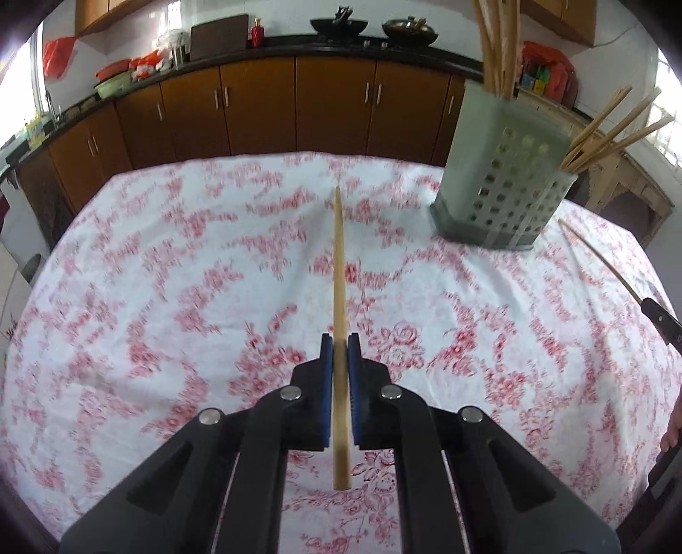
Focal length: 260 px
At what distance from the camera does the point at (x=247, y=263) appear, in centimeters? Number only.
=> 20.1
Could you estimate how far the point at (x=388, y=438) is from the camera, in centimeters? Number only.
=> 6.8
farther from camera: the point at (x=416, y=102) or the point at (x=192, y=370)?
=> point at (x=416, y=102)
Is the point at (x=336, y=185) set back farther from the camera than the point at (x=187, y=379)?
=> yep
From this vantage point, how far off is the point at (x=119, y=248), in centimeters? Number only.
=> 20.2
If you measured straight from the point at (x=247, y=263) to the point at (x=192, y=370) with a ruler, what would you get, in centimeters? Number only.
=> 9.6
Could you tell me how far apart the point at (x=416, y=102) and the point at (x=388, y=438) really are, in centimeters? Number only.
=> 140.4
